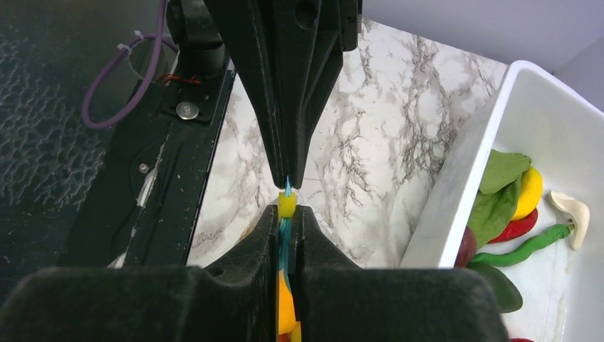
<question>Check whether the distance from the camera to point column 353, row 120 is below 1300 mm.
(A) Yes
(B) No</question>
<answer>(A)</answer>
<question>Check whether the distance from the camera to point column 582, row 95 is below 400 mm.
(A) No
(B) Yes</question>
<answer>(A)</answer>
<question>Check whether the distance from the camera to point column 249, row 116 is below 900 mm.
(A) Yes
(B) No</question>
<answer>(A)</answer>
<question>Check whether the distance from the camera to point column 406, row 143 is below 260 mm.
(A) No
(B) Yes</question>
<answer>(A)</answer>
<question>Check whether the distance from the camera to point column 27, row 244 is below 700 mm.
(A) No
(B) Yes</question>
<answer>(B)</answer>
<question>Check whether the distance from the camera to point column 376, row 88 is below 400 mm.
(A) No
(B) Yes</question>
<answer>(A)</answer>
